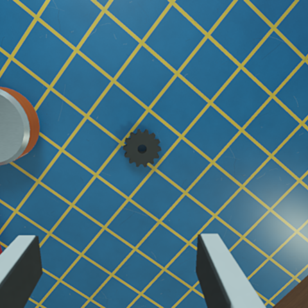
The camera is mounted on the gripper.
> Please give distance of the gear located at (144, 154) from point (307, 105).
roughly 20.3 cm
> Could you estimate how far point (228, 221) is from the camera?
roughly 32.2 cm
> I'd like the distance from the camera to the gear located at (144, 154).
roughly 28.1 cm
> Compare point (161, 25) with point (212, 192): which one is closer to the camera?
point (161, 25)
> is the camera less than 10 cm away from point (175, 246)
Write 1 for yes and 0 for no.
0
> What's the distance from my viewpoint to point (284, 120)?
roughly 29.6 cm
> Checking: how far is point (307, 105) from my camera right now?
roughly 29.4 cm
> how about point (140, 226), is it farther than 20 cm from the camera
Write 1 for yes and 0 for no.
1
